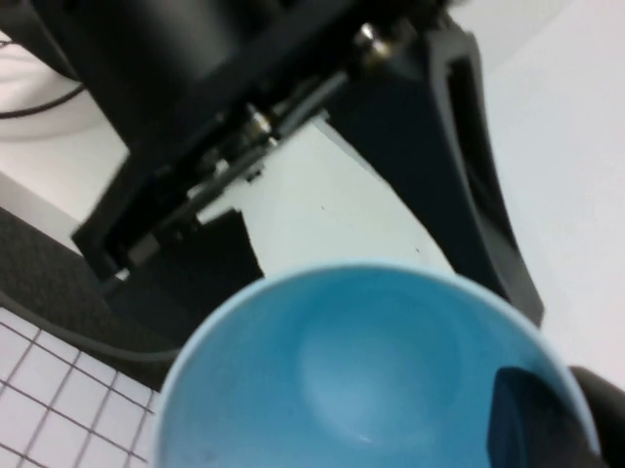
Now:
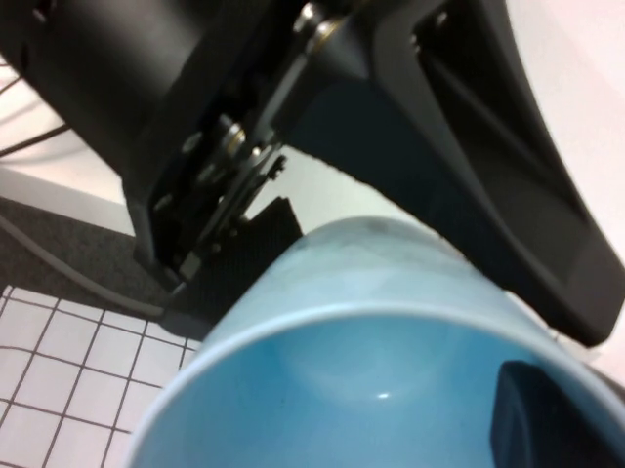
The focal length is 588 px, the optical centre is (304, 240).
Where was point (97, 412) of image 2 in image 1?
out of view
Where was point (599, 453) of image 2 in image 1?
on the gripper
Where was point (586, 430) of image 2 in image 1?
on the gripper
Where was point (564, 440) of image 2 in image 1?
on the gripper
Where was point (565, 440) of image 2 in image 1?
on the gripper
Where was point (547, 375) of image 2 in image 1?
on the gripper
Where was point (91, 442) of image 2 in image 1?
out of view
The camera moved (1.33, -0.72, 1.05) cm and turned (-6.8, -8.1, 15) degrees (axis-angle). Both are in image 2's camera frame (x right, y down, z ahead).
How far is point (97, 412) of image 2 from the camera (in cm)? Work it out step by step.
In image 1: out of view, so can't triangulate
Depth ≈ 44.2 cm
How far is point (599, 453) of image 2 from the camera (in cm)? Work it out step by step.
In image 1: it moves with the camera, so can't triangulate
Depth ≈ 8.2 cm
